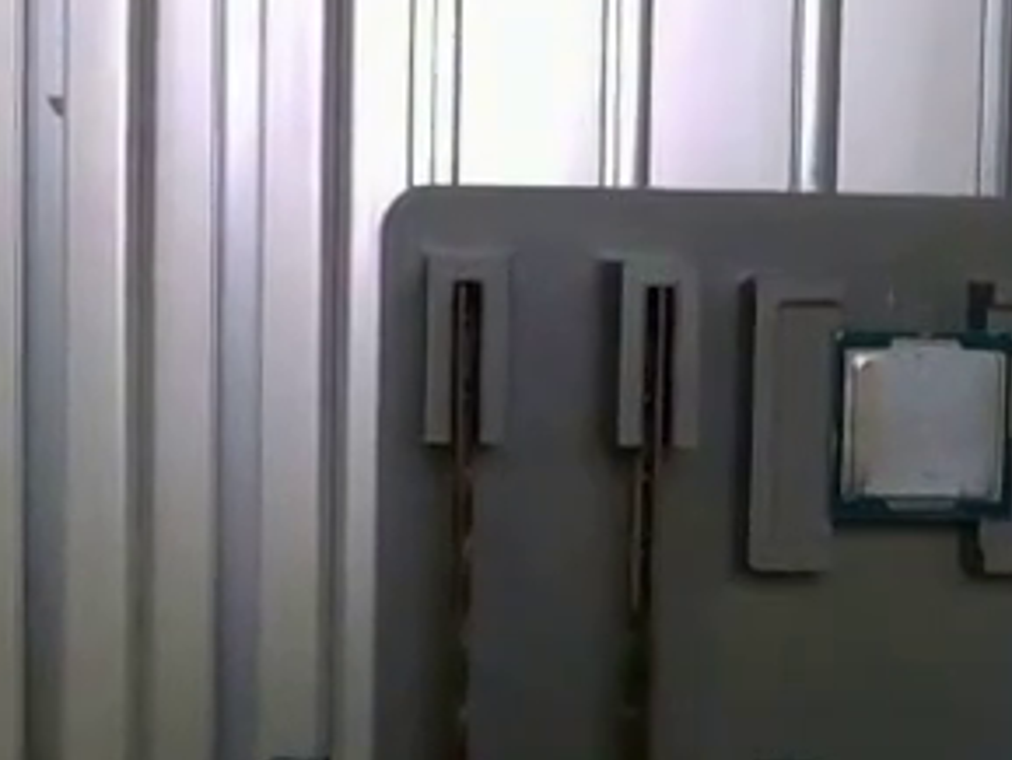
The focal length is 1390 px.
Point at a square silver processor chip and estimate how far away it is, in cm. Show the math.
Pixel: (919, 397)
Opposite edges: (924, 337), (924, 516)
Apparent size = 516 - 337 = 179 px
Real size ~ 3.5 cm
Distance from the camera = focal length * real size / apparent size = 1390 * 3.5 / 179 = 27.2 cm
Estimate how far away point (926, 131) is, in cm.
28.3
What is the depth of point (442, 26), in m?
0.28
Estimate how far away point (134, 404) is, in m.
0.28
